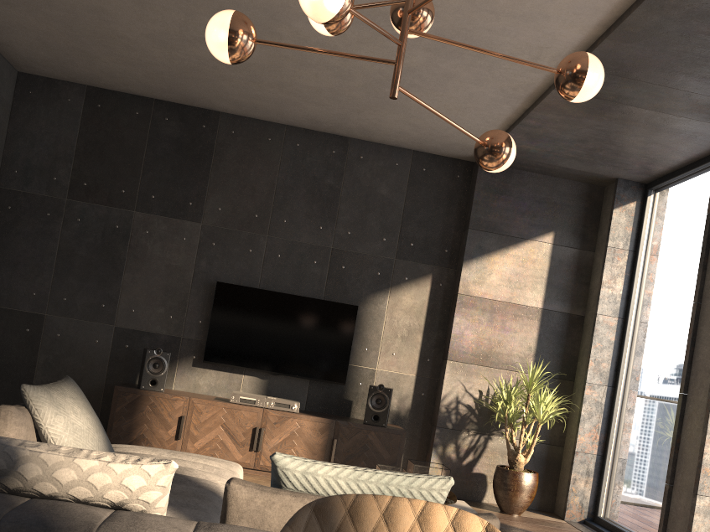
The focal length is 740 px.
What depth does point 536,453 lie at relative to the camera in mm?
6504

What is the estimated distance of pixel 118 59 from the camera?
5949 millimetres

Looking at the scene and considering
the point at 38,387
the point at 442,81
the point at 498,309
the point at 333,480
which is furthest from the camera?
the point at 498,309

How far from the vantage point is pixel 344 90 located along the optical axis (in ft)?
18.8

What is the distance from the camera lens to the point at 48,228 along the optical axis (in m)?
6.54

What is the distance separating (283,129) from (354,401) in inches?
99.6

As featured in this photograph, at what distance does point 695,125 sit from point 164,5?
11.7ft

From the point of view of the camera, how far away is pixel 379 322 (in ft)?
22.0

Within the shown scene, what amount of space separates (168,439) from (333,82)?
3.07 metres

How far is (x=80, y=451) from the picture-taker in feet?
6.22

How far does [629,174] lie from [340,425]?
3238 mm

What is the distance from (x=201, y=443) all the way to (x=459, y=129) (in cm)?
380

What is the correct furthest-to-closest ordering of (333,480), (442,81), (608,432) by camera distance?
1. (608,432)
2. (442,81)
3. (333,480)

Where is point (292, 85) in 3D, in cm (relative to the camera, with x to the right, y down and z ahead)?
(-47, -136, 583)

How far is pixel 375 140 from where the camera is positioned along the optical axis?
22.4 feet

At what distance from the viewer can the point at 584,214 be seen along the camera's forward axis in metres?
6.79

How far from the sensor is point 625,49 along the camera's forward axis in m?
4.20

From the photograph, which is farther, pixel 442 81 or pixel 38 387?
pixel 442 81

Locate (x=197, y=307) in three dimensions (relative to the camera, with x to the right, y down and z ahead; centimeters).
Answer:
(-139, 37, 657)

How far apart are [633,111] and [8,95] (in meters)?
5.05

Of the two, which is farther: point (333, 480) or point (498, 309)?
point (498, 309)

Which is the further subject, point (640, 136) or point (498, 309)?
point (498, 309)

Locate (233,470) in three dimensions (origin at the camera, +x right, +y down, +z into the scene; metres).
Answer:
(-0.69, 1.15, 4.11)
